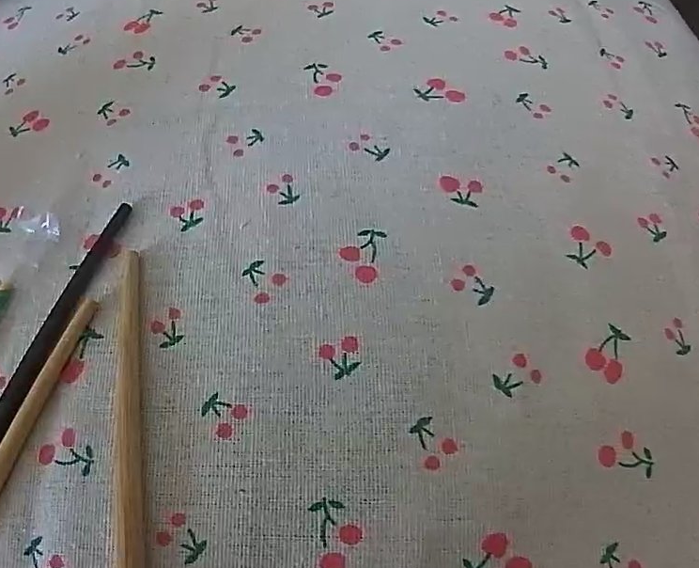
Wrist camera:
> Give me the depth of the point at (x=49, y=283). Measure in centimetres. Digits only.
15.9
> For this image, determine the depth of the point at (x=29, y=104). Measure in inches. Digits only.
7.8
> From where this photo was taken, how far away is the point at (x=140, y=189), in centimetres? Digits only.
17.5
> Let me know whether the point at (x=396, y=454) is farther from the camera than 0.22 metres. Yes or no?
No
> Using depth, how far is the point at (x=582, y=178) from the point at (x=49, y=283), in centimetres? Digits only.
17.3
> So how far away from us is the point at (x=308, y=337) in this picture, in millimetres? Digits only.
151
